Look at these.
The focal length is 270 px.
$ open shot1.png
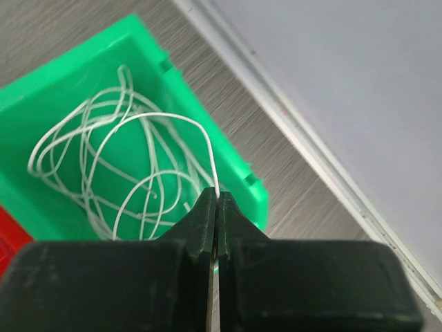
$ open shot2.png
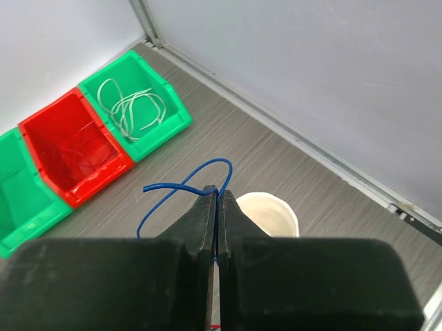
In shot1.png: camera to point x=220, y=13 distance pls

About 29.0 cm.

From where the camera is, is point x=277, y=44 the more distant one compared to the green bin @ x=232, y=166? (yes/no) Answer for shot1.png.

Yes.

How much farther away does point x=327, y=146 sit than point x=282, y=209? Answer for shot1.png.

About 5.4 cm.

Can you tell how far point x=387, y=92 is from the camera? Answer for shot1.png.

About 21.2 cm.

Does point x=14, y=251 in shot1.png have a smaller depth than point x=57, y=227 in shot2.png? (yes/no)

Yes.

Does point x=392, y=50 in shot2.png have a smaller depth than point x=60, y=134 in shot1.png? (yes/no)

No.

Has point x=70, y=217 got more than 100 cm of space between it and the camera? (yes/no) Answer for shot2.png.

No.

